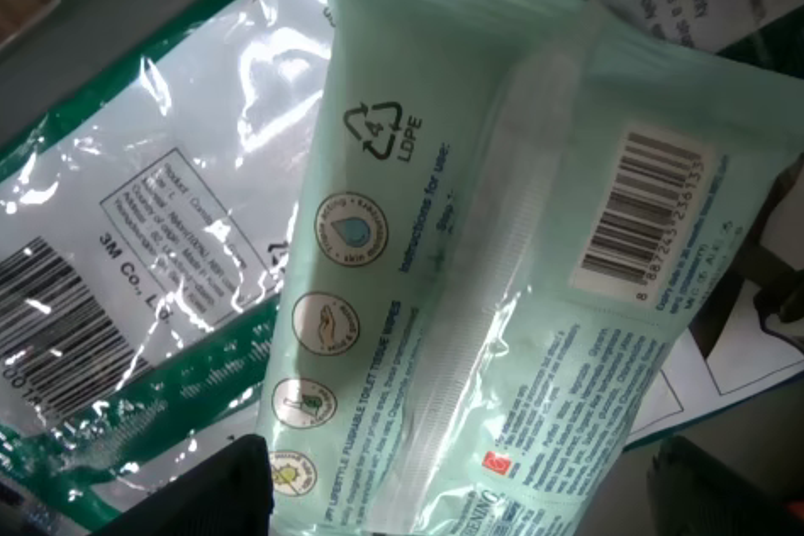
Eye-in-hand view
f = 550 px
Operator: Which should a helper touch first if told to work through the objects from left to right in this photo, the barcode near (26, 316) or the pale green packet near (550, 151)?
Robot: the barcode
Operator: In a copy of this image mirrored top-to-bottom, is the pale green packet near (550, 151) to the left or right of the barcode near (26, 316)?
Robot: right
